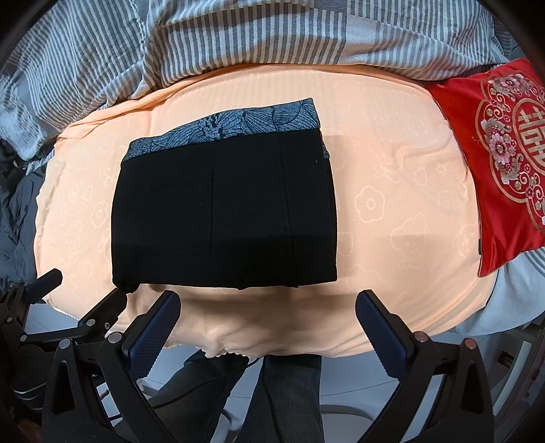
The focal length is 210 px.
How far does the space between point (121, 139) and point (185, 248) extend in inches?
12.01

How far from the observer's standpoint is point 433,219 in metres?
0.24

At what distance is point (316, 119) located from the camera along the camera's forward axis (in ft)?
0.57

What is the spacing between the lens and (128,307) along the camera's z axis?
267 millimetres

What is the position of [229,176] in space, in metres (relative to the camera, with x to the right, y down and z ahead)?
(-0.039, -0.053, 0.195)

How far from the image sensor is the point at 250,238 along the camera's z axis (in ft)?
0.62

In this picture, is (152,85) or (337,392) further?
(337,392)

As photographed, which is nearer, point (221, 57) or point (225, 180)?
point (225, 180)

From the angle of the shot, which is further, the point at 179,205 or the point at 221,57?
the point at 221,57

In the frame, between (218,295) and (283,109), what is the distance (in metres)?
0.23

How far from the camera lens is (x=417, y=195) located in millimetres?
247

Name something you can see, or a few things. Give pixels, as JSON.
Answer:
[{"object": "red embroidered cushion", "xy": [504, 153]}]

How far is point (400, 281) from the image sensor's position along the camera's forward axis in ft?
0.77

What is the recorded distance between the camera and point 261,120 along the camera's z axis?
0.612ft

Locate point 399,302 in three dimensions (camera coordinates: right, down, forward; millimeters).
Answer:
(173, 95, 230)

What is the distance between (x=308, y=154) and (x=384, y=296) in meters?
0.20

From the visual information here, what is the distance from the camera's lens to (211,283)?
0.19m

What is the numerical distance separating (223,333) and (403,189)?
0.32 meters
